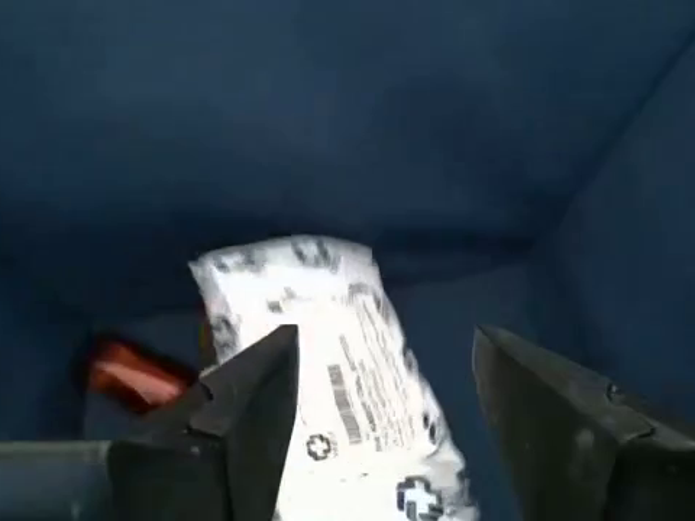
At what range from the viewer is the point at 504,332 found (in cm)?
9.6

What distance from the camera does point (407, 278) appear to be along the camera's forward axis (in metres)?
0.306

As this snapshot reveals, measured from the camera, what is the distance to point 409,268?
0.297 meters

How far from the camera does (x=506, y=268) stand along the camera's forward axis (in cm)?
31.8

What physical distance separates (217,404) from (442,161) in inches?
7.05

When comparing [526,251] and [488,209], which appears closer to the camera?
[488,209]

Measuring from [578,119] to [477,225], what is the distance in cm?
7.9

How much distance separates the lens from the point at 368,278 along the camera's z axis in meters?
0.258

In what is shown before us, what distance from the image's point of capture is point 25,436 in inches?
8.97

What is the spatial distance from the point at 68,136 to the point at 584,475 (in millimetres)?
186

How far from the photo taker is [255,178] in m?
0.207

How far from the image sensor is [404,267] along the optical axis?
296 millimetres

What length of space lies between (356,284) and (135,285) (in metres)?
0.124

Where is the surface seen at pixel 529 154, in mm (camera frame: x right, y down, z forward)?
(88, -52, 229)

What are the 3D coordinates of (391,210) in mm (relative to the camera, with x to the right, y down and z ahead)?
(23, -26, 246)

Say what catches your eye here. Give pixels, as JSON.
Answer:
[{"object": "packet", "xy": [330, 368]}]

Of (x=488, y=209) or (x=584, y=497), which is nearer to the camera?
(x=584, y=497)

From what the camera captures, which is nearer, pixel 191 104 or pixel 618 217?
pixel 191 104
